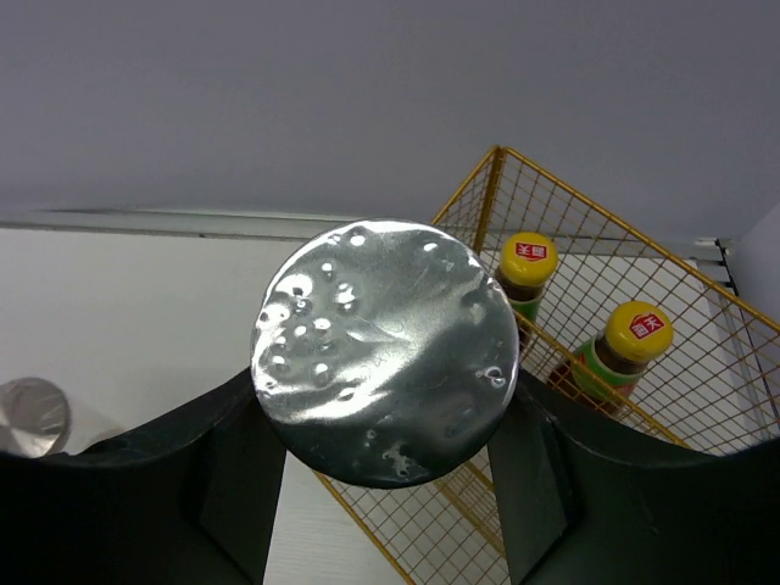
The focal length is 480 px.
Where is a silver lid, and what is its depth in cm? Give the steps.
Location: (385, 332)
Edges: (251, 354), (517, 354)
Span in the image = 517 − 251 = 266 px
Physical span ≈ 5.4 cm
Distance = focal length × physical span / span in the image = 480 × 5.4 / 266 = 9.7 cm
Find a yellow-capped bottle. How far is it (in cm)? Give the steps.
Location: (529, 256)
Edges: (500, 263), (544, 281)
Span in the image = √((544 − 500)² + (281 − 263)²) = 48 px
Physical span ≈ 2.7 cm
Distance = focal length × physical span / span in the image = 480 × 2.7 / 48 = 27.0 cm
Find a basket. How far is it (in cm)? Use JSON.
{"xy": [708, 399], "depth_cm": 46.0}
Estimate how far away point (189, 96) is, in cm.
45.4
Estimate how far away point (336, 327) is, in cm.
9.8
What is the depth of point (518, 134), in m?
0.47
